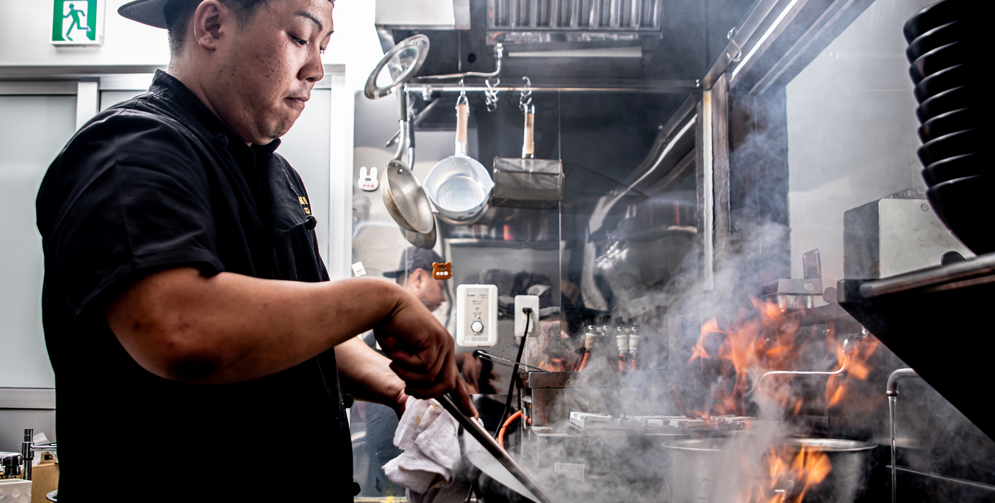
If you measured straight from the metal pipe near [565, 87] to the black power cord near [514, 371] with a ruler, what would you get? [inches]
It's about 36.9 in.
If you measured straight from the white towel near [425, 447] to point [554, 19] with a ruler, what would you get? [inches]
It's about 47.2 in.
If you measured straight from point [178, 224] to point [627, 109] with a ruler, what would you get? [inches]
It's about 67.8 in.
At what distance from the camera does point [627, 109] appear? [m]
Close to 2.258 m.
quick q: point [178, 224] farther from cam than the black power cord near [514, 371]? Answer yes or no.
no
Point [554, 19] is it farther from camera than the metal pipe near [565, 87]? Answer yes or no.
no
